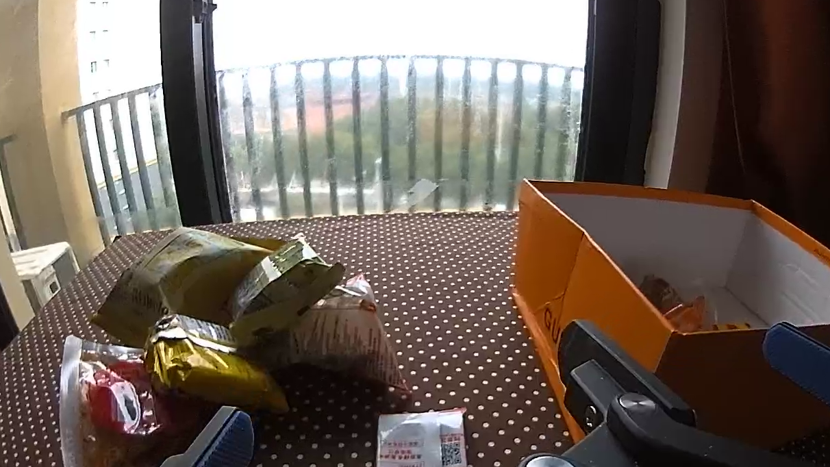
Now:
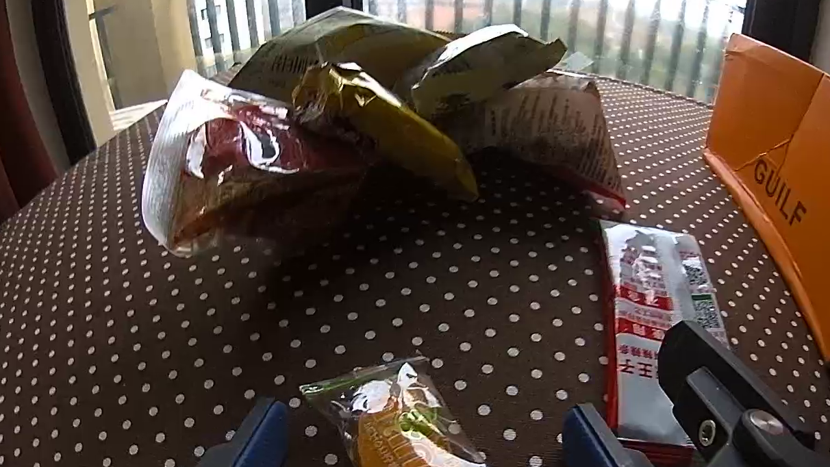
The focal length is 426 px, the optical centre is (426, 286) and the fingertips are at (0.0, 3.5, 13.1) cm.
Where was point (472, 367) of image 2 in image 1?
out of view
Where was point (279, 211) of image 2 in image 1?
[149, 456]
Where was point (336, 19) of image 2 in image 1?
[175, 248]
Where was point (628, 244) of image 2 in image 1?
[395, 439]
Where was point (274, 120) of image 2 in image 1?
[135, 376]
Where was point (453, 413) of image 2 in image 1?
out of view
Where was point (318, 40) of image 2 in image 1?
[160, 281]
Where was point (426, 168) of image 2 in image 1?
[244, 402]
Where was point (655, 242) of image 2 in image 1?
[420, 431]
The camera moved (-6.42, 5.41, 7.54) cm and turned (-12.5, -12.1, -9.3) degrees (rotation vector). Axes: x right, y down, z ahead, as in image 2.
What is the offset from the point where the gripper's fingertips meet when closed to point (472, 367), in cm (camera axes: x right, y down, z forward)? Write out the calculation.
Match in image 1: out of view, so can't triangulate
Depth: about 13.6 cm
Right of the camera = (x - centre x) * depth / focal length = (472 - 426) * 13.6 / 426 = 1.5 cm
Down from the camera = (y - centre y) * depth / focal length = (367 - 286) * 13.6 / 426 = 2.6 cm
Offset = (right, down, depth) - fingertips = (1.5, 2.6, 13.6) - (0.0, 3.5, 13.1) = (1.5, -0.9, 0.5) cm
Between the fingers? maybe
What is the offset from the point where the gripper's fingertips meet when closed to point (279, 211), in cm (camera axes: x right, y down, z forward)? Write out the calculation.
Match in image 1: (149, 456)
Lens distortion: too large to triangulate
Depth: about 14.8 cm
Right of the camera: about -5.4 cm
Down from the camera: about -2.8 cm
Offset = (right, down, depth) - fingertips = (-5.4, -2.8, 14.8) - (0.0, 3.5, 13.1) = (-5.4, -6.3, 1.7) cm
Between the fingers? no
